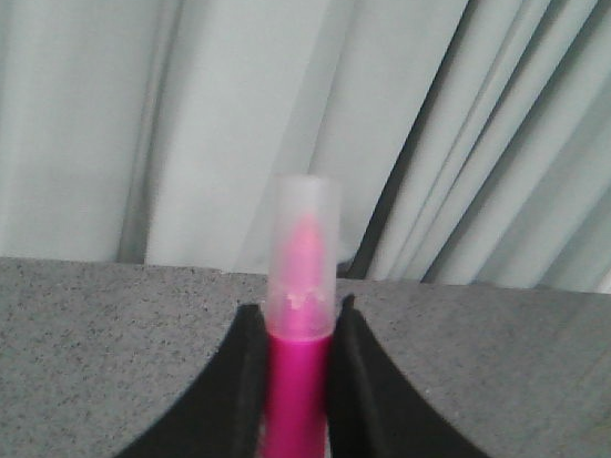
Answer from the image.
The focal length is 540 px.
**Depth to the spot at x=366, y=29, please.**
roughly 41.8 centimetres

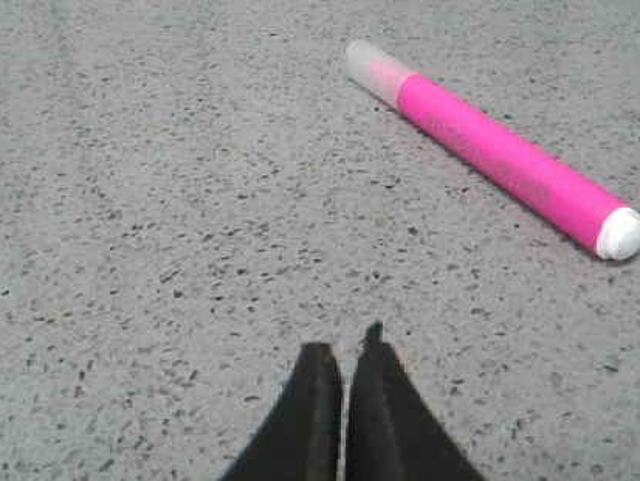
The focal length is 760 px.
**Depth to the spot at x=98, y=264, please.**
roughly 21.5 centimetres

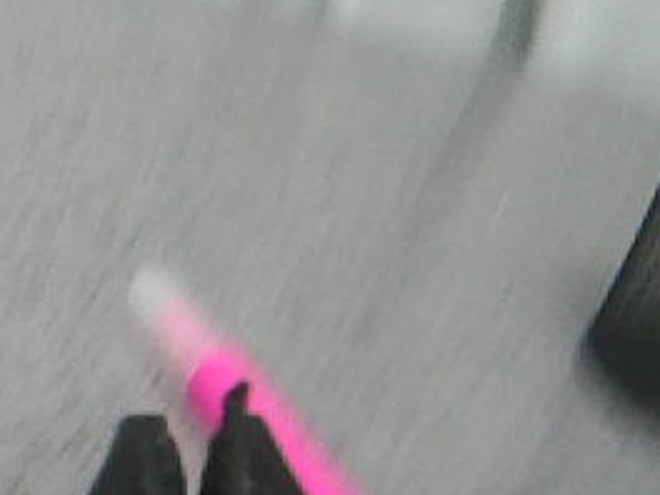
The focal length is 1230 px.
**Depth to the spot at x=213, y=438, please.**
roughly 10.6 centimetres

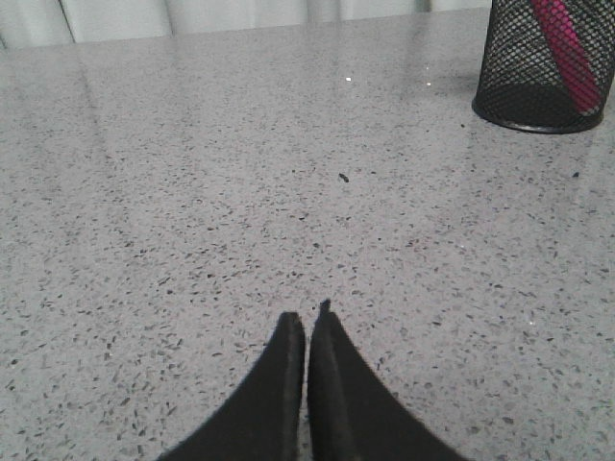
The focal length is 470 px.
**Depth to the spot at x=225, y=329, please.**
roughly 18.0 centimetres

